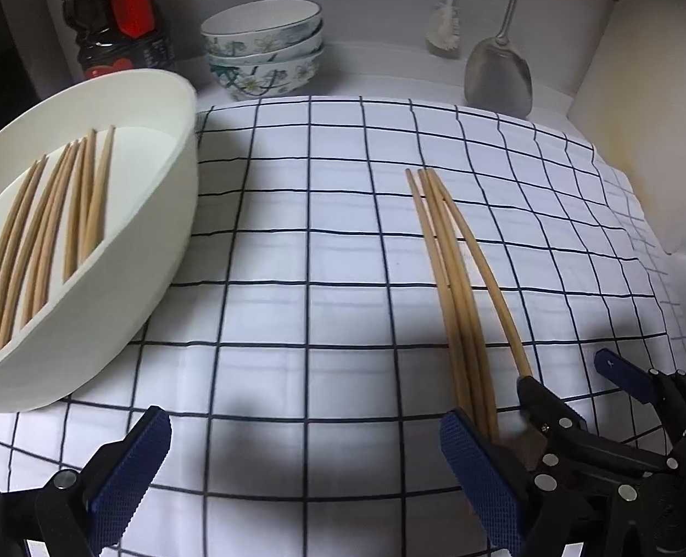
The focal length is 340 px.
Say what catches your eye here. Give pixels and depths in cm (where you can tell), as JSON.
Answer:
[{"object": "brush", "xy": [444, 24]}, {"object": "dark sauce bottle", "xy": [120, 14]}, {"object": "checked cloth", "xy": [306, 277], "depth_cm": 19.4}, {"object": "metal spatula", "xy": [497, 75], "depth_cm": 29.0}, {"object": "white oval bowl", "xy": [152, 255], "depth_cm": 13.6}, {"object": "cream cutting board", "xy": [658, 130]}]

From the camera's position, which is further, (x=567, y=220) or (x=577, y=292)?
(x=567, y=220)

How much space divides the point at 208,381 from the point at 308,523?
0.086 meters

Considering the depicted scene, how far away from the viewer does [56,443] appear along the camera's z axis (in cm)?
12.0

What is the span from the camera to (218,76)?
0.264 meters

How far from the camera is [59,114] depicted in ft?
0.674

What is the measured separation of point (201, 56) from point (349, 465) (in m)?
0.428

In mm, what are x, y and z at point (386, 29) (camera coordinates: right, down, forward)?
(61, -303, 326)

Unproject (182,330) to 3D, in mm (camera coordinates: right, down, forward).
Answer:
(-87, 27, 168)

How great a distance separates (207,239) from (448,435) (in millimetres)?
177

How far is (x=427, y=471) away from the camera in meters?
0.141

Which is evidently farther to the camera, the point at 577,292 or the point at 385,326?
the point at 577,292

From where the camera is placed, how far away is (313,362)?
0.167 meters

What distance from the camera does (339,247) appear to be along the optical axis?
0.208 metres

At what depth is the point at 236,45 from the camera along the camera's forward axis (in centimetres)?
22.7

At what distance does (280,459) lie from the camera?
0.138 m

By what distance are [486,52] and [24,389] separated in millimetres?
458

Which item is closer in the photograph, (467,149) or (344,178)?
(344,178)
